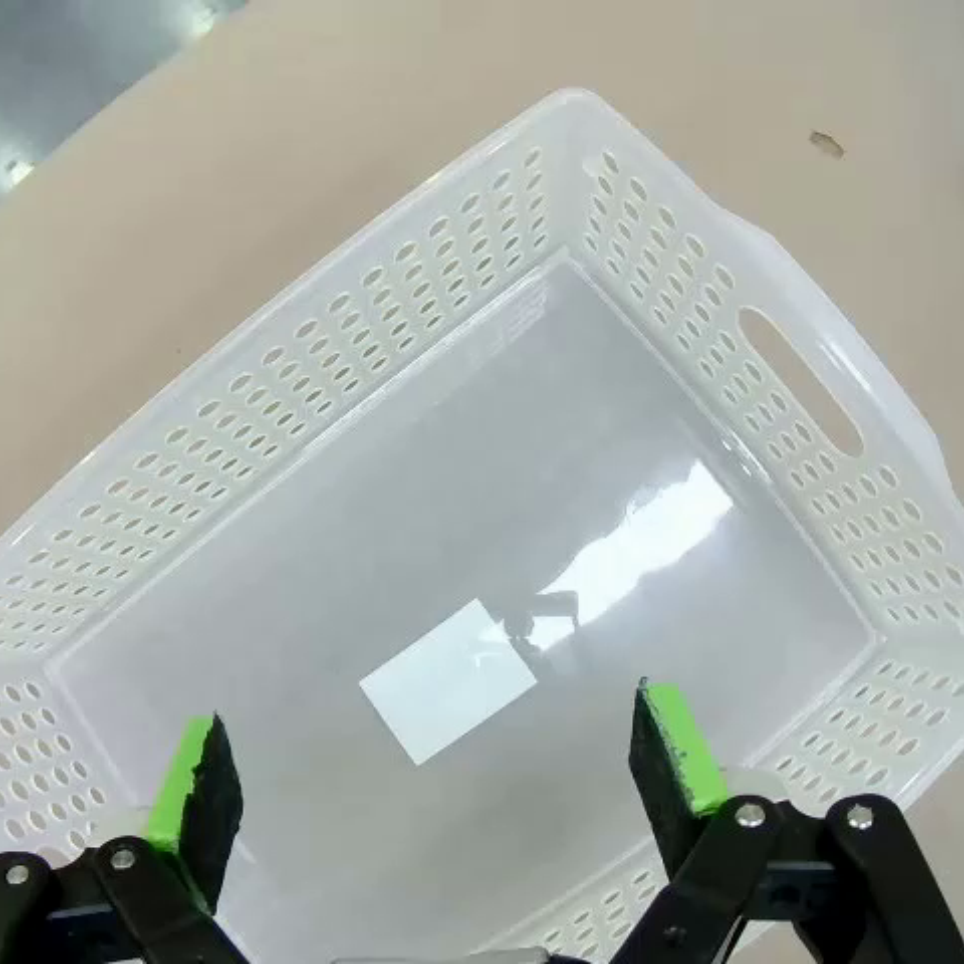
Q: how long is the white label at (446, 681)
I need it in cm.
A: 5.2 centimetres.
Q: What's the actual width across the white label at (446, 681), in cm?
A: 3.7 centimetres.
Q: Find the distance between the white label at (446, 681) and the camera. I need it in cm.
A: 24.6 centimetres.
